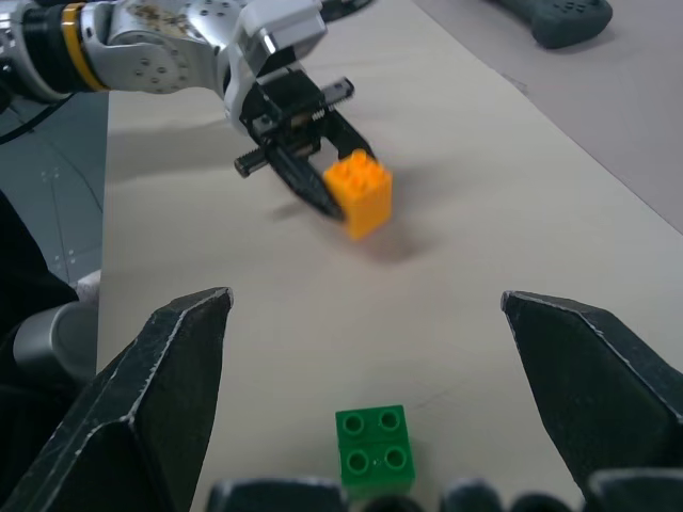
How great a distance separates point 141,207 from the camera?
330 mm

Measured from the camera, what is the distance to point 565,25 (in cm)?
43.9

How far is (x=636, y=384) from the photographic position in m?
0.06

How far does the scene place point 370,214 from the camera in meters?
0.27

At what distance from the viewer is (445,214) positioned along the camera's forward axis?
30.7 cm

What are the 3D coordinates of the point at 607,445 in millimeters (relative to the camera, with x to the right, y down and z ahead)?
(44, 31, 69)

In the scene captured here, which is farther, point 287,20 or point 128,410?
point 287,20

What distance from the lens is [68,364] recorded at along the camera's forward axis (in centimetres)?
36.8

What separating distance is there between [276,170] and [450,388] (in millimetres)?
167

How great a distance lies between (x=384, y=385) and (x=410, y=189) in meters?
0.16

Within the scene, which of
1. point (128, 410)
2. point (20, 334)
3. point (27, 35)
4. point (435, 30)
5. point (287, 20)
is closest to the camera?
point (128, 410)

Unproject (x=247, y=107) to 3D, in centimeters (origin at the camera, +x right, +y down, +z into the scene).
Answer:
(-6.0, -9.9, 28.1)

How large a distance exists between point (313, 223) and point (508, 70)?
28.6 centimetres

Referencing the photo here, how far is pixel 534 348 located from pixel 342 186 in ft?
0.58

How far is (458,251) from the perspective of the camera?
0.28 metres

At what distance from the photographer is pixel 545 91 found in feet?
1.34

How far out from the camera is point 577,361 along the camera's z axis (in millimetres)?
76

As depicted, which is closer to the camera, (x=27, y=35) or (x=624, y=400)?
(x=624, y=400)

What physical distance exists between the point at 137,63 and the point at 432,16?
1.270 ft

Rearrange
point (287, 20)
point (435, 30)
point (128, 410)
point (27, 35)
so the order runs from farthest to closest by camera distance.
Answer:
1. point (435, 30)
2. point (27, 35)
3. point (287, 20)
4. point (128, 410)

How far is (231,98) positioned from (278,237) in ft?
0.32

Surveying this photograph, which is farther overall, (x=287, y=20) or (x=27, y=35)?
(x=27, y=35)

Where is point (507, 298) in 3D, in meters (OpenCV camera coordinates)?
(0.041, 0.010, 0.104)
